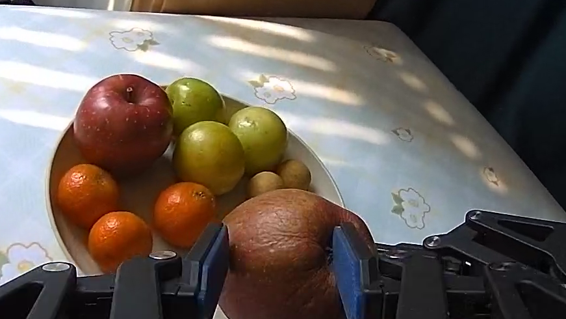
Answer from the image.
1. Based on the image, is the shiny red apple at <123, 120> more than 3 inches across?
no
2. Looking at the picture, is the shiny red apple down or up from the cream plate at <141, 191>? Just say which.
up
